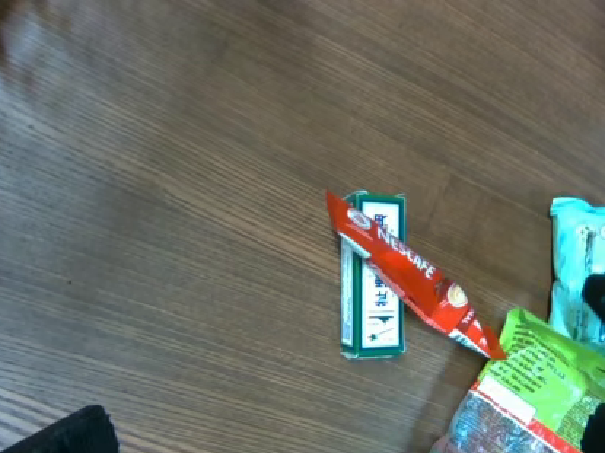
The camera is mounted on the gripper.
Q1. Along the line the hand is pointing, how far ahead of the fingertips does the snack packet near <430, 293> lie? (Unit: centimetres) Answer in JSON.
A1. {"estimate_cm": 17.6}

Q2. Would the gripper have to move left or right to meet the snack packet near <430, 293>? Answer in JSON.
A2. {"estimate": "right"}

